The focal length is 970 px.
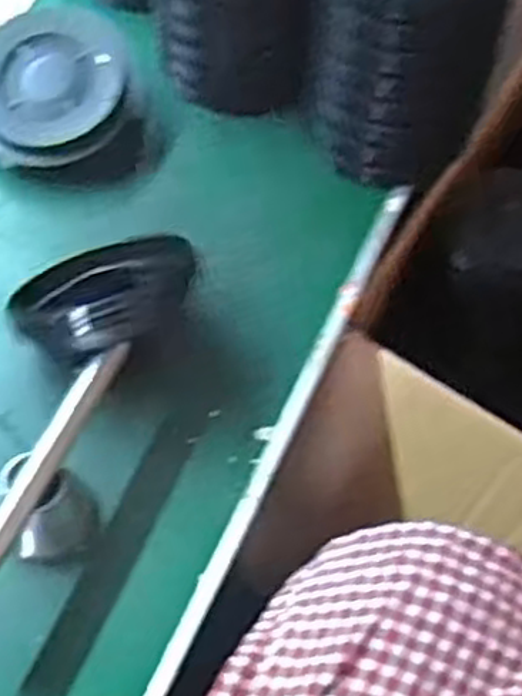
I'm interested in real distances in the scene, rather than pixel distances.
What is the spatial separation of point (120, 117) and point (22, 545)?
320 mm

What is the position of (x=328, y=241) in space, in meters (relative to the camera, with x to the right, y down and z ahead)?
(0.046, -0.074, 0.718)

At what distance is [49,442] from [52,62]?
30.1cm

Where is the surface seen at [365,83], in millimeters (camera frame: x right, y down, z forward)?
(67, -173, 688)

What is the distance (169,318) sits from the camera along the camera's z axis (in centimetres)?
61.8

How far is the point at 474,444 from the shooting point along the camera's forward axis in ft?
2.233

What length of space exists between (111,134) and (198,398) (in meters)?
0.214

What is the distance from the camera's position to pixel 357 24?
65.4cm

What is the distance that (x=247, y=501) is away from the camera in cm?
59.6

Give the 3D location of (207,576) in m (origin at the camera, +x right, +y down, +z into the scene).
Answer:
(-0.032, 0.138, 0.571)

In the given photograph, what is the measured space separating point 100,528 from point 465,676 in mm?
239

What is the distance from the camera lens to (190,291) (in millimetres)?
621

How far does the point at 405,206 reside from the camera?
0.725 m

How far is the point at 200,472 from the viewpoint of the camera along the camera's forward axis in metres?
0.608

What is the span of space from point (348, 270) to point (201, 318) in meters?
0.131

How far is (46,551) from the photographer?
0.569 m

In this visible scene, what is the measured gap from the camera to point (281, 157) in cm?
73.7
